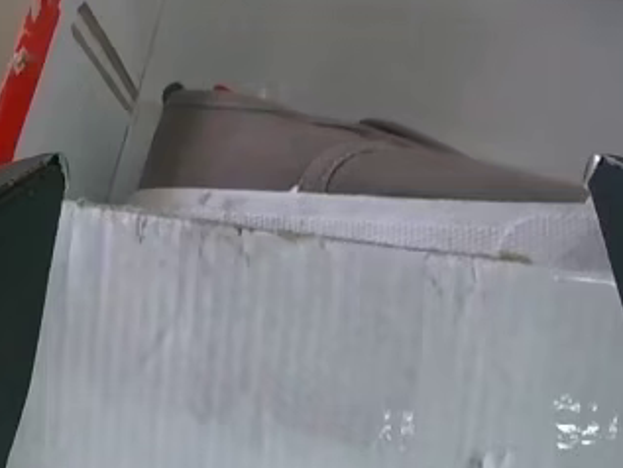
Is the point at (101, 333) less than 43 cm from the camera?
yes
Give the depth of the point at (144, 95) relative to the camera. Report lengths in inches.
11.5 in, roughly.
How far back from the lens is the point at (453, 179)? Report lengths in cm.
20.6 cm, roughly.
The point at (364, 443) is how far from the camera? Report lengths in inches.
That's 7.2 in.
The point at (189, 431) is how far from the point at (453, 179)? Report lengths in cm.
Straight line: 9.2 cm.
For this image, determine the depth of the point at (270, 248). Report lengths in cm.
It's about 17.9 cm away.
